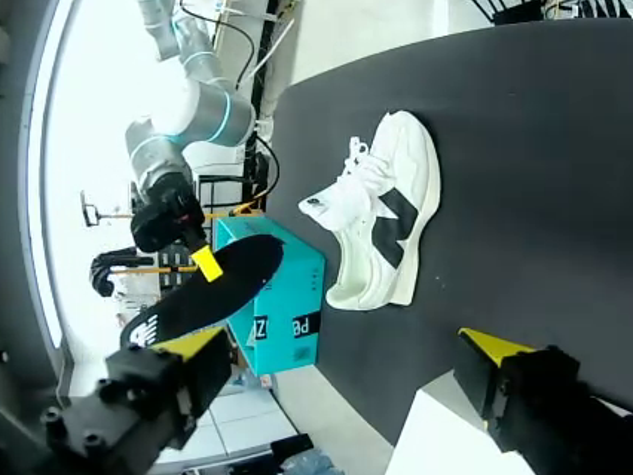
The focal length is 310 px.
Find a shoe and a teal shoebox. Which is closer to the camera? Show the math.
Shoe: at (379, 208), depth: about 40.1 cm
Teal shoebox: at (277, 327), depth: about 63.6 cm
Depths: 40.1 < 63.6
Answer: shoe
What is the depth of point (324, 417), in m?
2.25
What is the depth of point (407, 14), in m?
1.43
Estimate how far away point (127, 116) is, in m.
2.51
